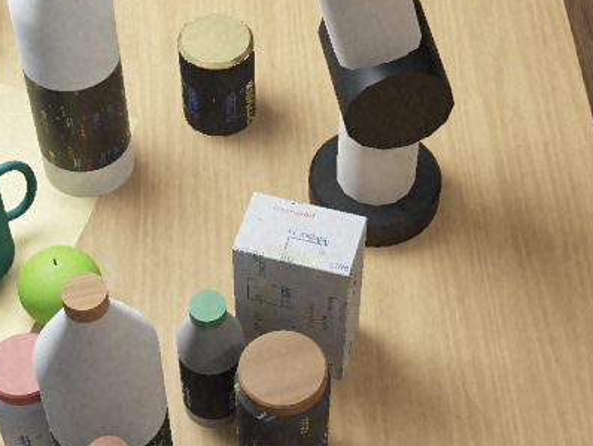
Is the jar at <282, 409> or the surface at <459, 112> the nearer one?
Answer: the jar at <282, 409>
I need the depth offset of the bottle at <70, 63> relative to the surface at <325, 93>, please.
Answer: around -24 cm
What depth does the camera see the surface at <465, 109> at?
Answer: around 143 cm
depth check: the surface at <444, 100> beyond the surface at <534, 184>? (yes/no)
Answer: no
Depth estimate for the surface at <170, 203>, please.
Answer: around 135 cm
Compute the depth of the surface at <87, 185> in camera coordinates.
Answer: around 134 cm
